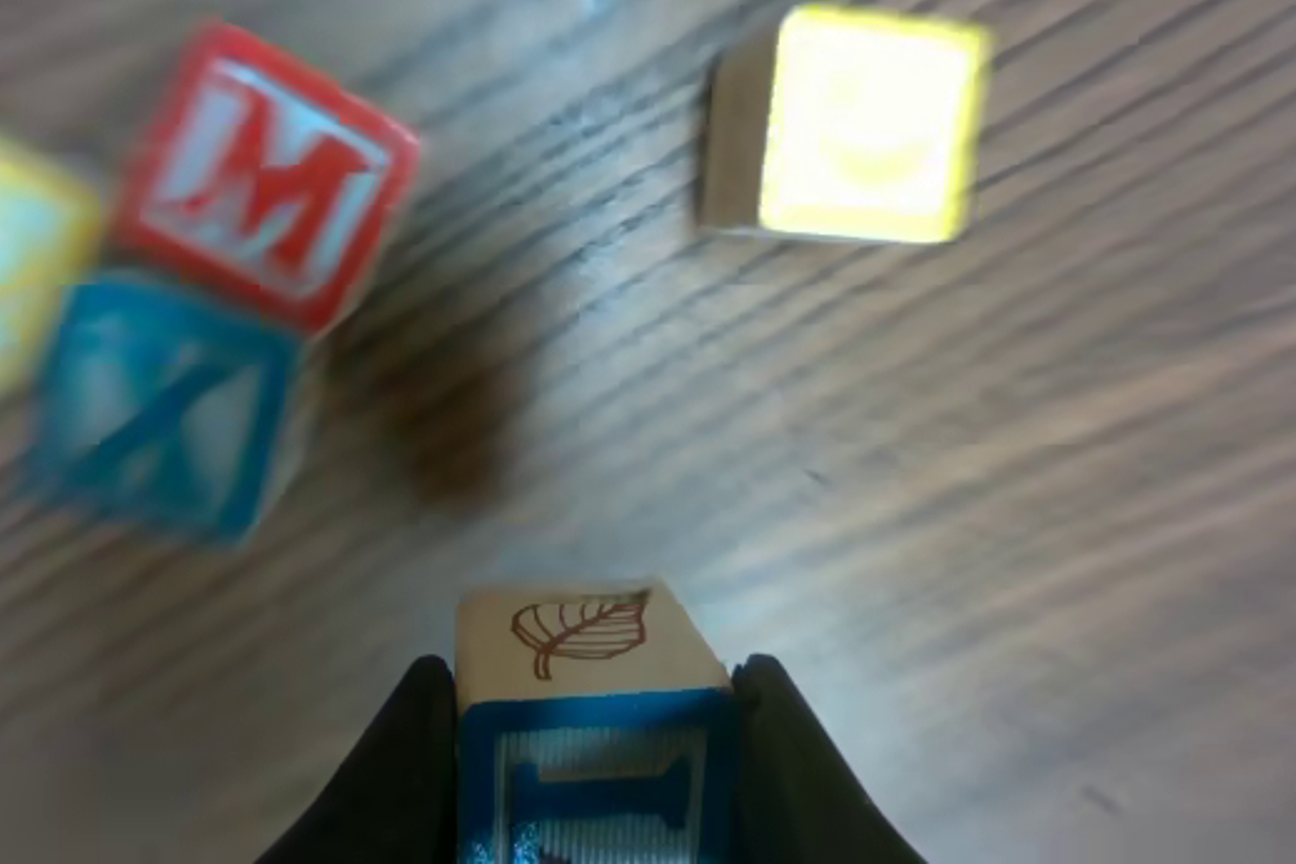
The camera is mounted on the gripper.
If this photo were mirrored left to right, would the blue block at x=171, y=373 end up on the left half?
no
After a vertical flip (top swapped with bottom), which half of the image would the blue block at x=171, y=373 be in, left or right?
left
